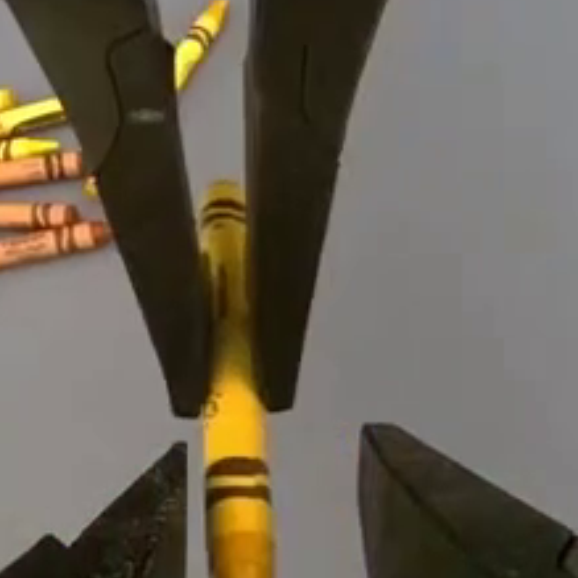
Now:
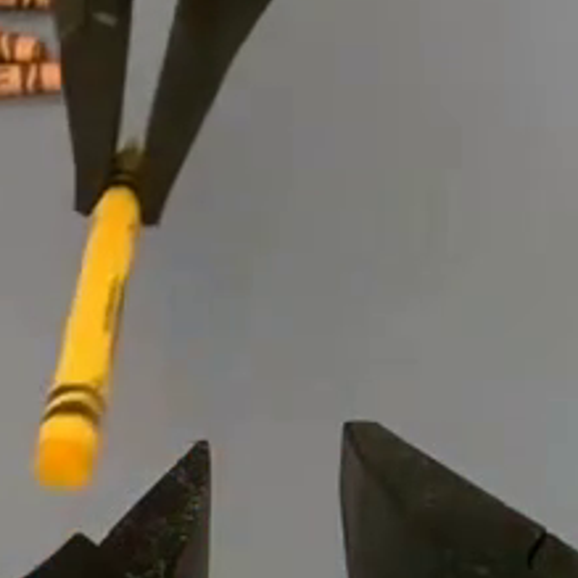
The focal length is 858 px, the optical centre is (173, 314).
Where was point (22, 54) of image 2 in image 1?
[55, 219]
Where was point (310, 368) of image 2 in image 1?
[344, 468]
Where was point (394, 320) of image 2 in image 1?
[421, 412]
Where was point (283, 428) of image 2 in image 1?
[325, 529]
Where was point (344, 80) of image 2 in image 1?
[346, 196]
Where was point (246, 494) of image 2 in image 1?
out of view
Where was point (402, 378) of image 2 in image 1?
hidden
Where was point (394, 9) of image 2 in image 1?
[384, 125]
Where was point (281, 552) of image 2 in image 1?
out of view
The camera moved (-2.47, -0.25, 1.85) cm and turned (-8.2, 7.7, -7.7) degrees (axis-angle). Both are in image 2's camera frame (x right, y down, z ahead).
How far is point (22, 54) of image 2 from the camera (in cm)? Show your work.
Same point in image 1: (55, 219)
Lens distortion: small
Corrected for the turn = (55, 219) rotated by (8.2, -7.7, 7.7) degrees = (-47, 63)
Parallax in x = -47 - 22 = -69 px
Pixels from centre = -47 - 173 = -220 px
Depth = (focal length * move right - pixels from centre * move ahead) / parallax = (858 * (-2.47) - (-220) * 1.85) / (-69) = (-2119.26 - (-407)) / (-69) = -1712.26 / (-69) = 24.8 cm
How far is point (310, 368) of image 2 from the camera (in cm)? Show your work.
Same point in image 1: (344, 468)
Lens distortion: small
Corrected for the turn = (344, 468) rotated by (8.2, -7.7, 7.7) degrees = (212, 355)
Parallax in x = 212 - 310 = -98 px
Pixels from centre = 212 - 173 = 39 px
Depth = (focal length * move right - pixels from centre * move ahead) / parallax = (858 * (-2.47) - 39 * 1.85) / (-98) = (-2119.26 - 72.15) / (-98) = -2191.41 / (-98) = 22.4 cm
